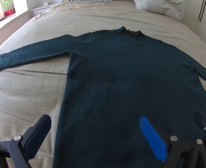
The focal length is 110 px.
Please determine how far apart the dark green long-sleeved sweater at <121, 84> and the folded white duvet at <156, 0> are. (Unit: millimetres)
About 1256 mm.
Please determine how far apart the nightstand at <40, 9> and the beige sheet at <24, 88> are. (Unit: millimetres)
About 1780 mm.
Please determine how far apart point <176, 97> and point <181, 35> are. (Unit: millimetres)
About 678 mm.
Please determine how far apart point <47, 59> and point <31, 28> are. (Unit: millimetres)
About 397 mm.
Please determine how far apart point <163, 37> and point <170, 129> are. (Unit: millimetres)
About 516 mm.
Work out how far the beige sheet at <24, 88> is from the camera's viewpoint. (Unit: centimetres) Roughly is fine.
It's 23 cm away.
